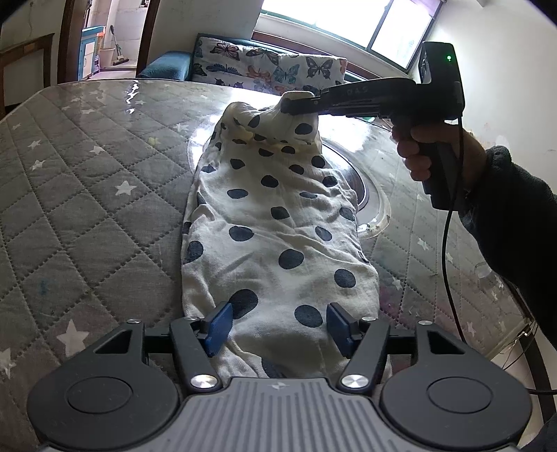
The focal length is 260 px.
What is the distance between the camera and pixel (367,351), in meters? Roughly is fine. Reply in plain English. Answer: Measured from the camera, pixel (367,351) is 0.08 meters away.
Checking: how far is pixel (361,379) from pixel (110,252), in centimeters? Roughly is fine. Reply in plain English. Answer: Pixel (361,379) and pixel (110,252) sit about 20 centimeters from each other.
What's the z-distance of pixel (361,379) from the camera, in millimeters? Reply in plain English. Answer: Pixel (361,379) has a depth from the camera of 61 millimeters.
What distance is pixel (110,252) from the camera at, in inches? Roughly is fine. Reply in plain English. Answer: The distance from the camera to pixel (110,252) is 7 inches.
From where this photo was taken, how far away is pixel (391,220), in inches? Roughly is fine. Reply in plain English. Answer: Pixel (391,220) lies at roughly 14 inches from the camera.
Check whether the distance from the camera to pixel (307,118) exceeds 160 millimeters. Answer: yes
